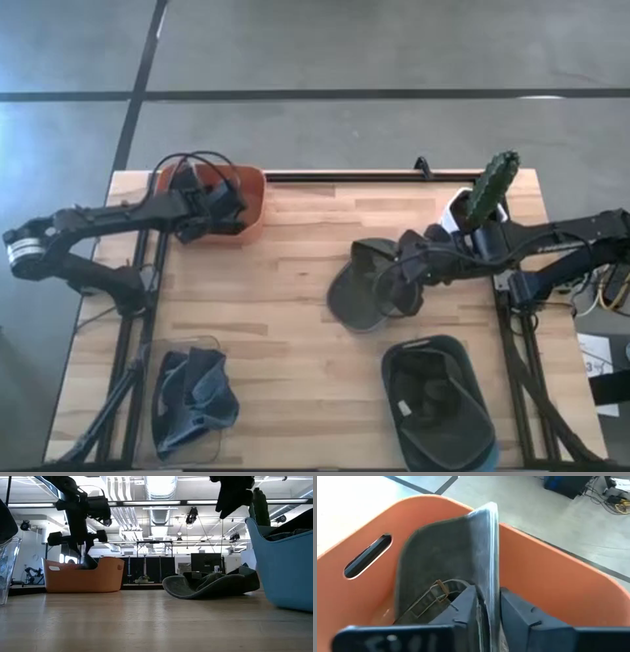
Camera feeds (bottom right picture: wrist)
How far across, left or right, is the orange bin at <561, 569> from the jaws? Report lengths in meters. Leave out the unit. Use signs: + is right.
0.09
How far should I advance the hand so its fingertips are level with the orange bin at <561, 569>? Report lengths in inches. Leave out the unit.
3
